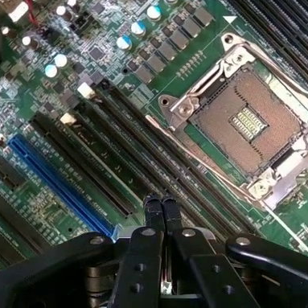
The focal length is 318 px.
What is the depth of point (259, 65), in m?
0.200
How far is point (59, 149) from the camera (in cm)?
20.1
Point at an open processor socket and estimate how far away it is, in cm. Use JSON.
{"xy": [246, 120], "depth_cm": 20.2}
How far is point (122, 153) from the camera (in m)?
0.208
